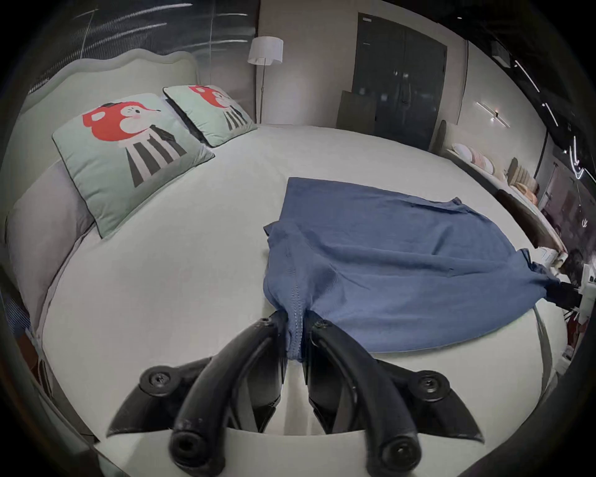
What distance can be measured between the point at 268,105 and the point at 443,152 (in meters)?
2.77

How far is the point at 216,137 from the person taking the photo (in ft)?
1.97

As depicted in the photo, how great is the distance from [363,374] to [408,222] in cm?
29.0

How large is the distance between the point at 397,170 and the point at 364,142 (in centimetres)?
39.0

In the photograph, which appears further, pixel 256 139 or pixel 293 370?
pixel 256 139

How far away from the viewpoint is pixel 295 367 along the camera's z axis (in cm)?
12.6

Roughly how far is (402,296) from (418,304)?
2.3 centimetres

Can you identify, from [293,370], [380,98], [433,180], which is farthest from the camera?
[380,98]

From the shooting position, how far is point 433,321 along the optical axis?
146 millimetres

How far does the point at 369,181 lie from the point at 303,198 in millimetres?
196

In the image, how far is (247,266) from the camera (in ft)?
0.68

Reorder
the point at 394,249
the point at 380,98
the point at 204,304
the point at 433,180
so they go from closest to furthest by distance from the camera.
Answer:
1. the point at 204,304
2. the point at 394,249
3. the point at 433,180
4. the point at 380,98

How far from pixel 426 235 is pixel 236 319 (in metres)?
0.31

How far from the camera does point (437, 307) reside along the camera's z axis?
157 mm

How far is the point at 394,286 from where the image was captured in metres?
0.18

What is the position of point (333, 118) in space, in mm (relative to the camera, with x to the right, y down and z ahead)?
(506, -1733, 2142)

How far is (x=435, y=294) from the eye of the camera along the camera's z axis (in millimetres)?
170

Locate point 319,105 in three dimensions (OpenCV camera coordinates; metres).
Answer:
(0.293, -1.875, 2.030)

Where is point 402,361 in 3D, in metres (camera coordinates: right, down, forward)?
(0.102, 0.122, 0.125)

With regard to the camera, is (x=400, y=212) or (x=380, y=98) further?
(x=380, y=98)

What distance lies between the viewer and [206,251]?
0.719 feet

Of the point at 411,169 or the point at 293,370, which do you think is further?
the point at 411,169

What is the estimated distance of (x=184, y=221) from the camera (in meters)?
0.26
